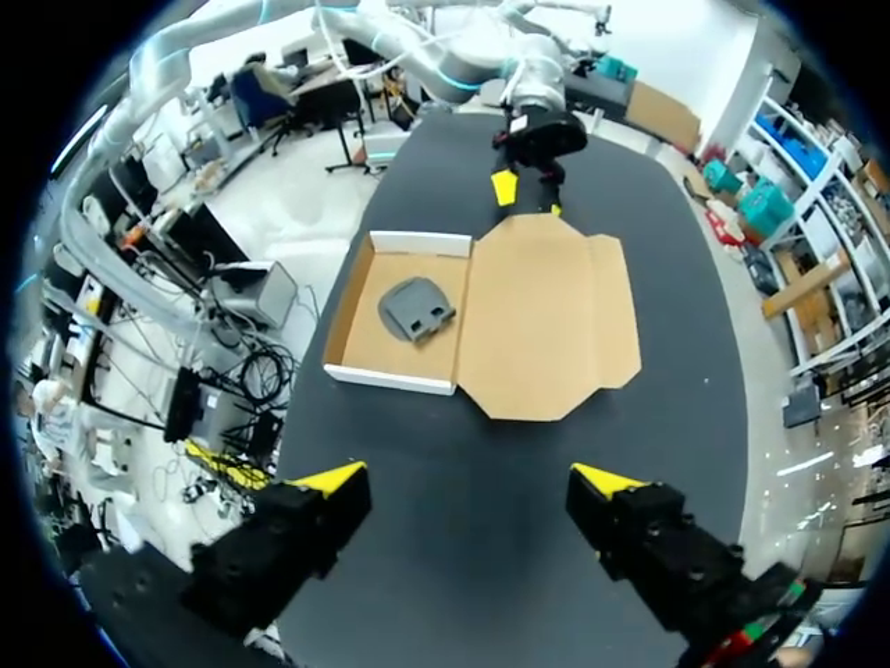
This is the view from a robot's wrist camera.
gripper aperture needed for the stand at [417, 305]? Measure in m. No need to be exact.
0.08 metres.
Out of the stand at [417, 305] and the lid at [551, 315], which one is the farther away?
The stand.
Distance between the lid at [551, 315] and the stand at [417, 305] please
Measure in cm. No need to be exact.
16 centimetres.
